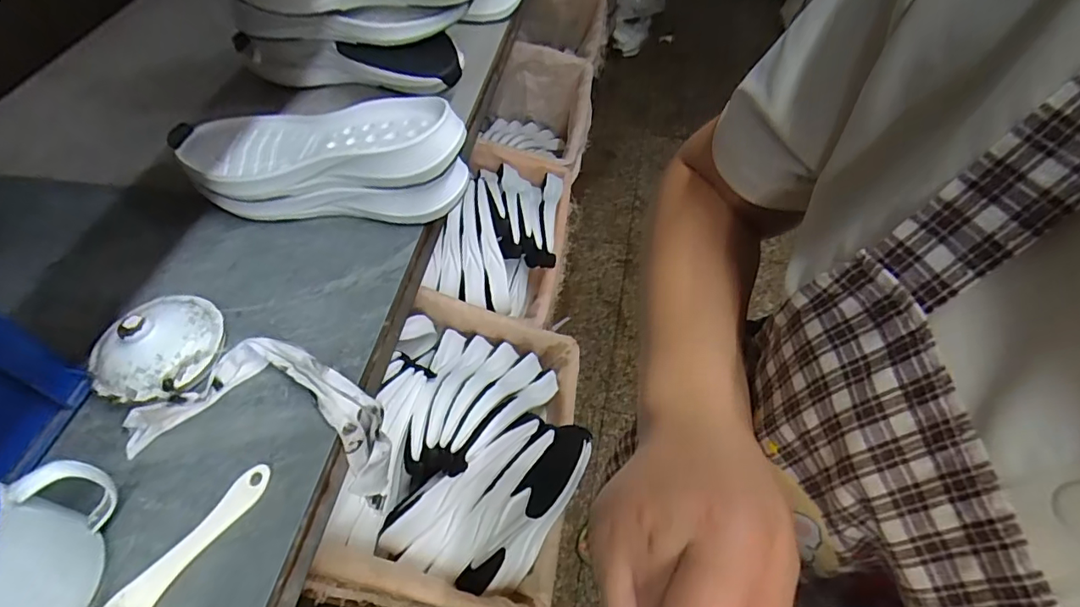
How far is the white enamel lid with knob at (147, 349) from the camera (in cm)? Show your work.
Opposite edges: (88, 371), (224, 318)
Real size ≈ 11.7 cm
Size in pixels = √((224 − 88)² + (371 − 318)²) = 146 px
Focal length ≈ 530 px
Distance from the camera = focal length × real size ÷ size in pixels = 530 × 11.7 ÷ 146 = 42.5 cm
